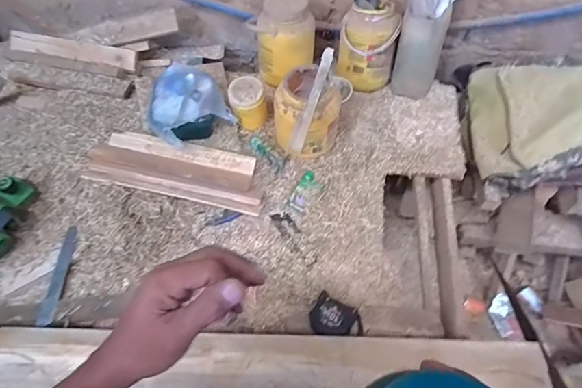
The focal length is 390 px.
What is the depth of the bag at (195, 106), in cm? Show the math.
Edges: (153, 83), (236, 122)
Actual size ≈ 24.2 cm
Size in pixels = √((236 − 153)² + (122 − 83)²) = 92 px
Depth = focal length × actual size / size in pixels = 390 × 24.2 / 92 = 102.6 cm
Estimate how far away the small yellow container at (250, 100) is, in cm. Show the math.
Edges: (247, 75), (247, 131)
Actual size ≈ 14.8 cm
Size in pixels = 131 − 75 = 56 px
Depth = focal length × actual size / size in pixels = 390 × 14.8 / 56 = 103.1 cm
